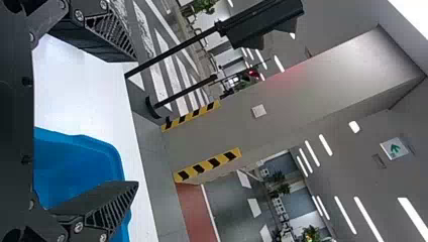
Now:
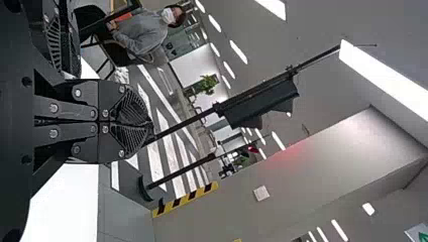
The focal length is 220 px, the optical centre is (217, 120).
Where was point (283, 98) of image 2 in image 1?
[288, 15]
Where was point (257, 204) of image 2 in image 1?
[255, 120]
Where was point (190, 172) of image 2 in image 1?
[192, 93]
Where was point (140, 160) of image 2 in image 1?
[145, 82]
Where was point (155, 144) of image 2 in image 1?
[157, 67]
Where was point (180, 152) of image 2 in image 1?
[181, 76]
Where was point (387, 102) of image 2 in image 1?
[395, 20]
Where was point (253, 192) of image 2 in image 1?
[252, 109]
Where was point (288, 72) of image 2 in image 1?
out of view
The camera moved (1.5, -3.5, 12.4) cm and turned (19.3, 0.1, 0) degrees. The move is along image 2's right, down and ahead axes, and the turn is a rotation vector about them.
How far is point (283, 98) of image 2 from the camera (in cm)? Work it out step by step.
Same point in image 1: (288, 15)
Lens distortion: small
Corrected for the turn = (288, 15) rotated by (-19.3, -0.1, 0) degrees = (281, 96)
Parallax in x = 281 - 283 = -2 px, too small to triangulate
Depth ~ 202.0 cm
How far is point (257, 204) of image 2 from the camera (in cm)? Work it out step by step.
Same point in image 1: (255, 120)
Lens distortion: small
Corrected for the turn = (255, 120) rotated by (-19.3, -0.1, 0) degrees = (257, 197)
Parallax in y = 197 - 204 = -7 px, too small to triangulate
Depth ~ 211.9 cm
